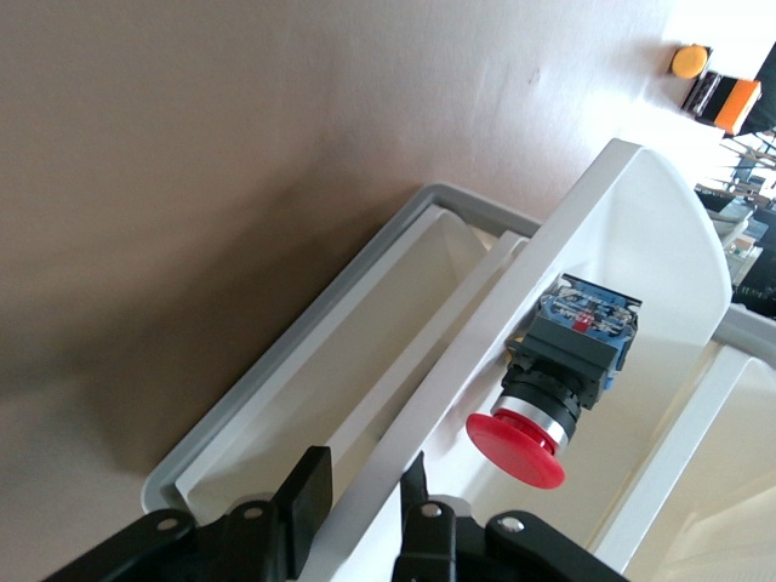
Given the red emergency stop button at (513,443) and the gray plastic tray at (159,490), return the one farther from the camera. The gray plastic tray.
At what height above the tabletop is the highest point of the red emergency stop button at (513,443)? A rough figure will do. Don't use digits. One hundred eighty-eight millimetres.
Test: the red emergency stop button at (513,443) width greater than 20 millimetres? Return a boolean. True
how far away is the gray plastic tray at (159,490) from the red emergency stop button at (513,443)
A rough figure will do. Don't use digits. Two hundred twenty-one millimetres.
